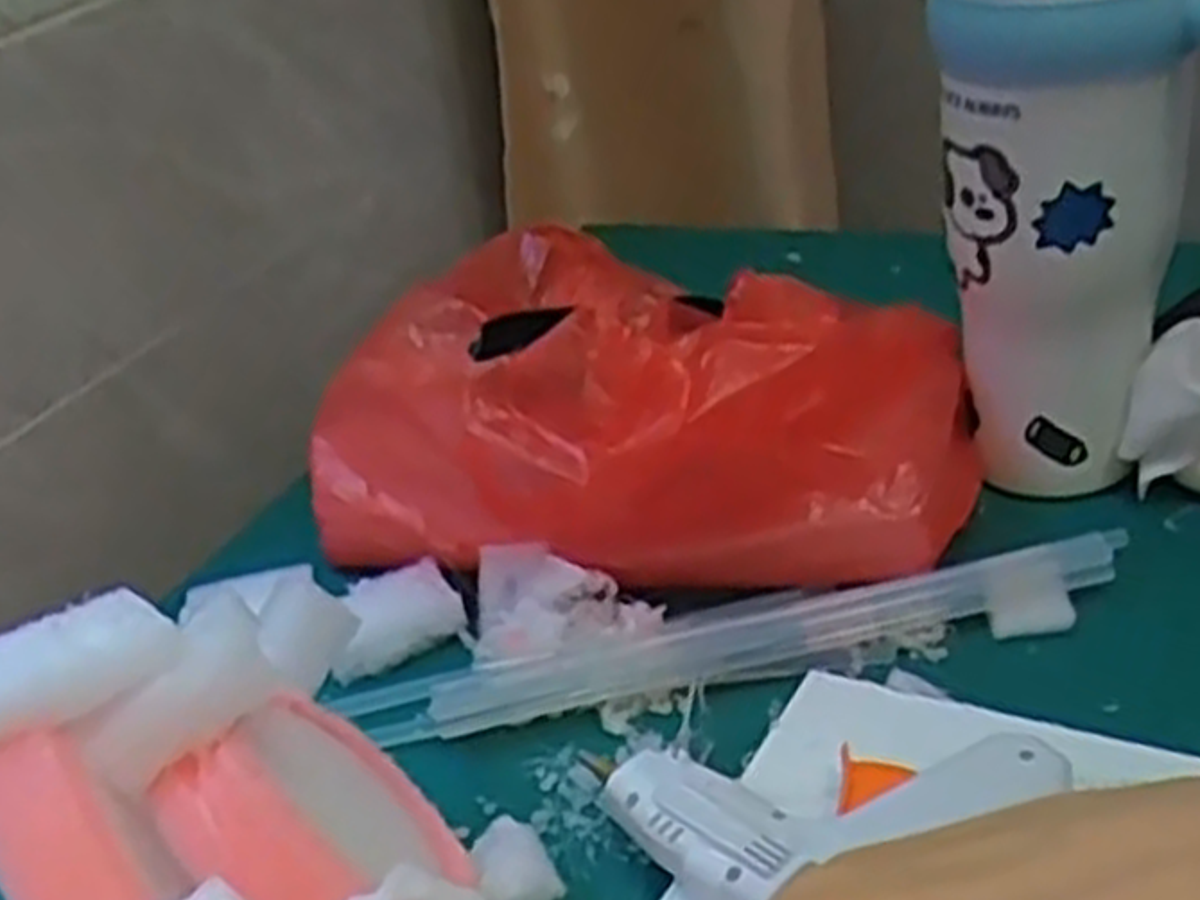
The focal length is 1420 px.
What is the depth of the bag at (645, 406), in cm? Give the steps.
Endpoints: (313, 423), (982, 470)
Physical span ≈ 29.2 cm
Span in pixels = √((982 − 313)² + (470 − 423)²) = 671 px
Depth = focal length × physical span ÷ span in pixels = 1420 × 29.2 ÷ 671 = 61.8 cm
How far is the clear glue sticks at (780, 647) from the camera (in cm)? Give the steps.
Endpoints: (349, 718), (1116, 576)
Physical span ≈ 30.5 cm
Span in pixels = √((1116 − 349)² + (718 − 576)²) = 780 px
Depth = focal length × physical span ÷ span in pixels = 1420 × 30.5 ÷ 780 = 55.5 cm
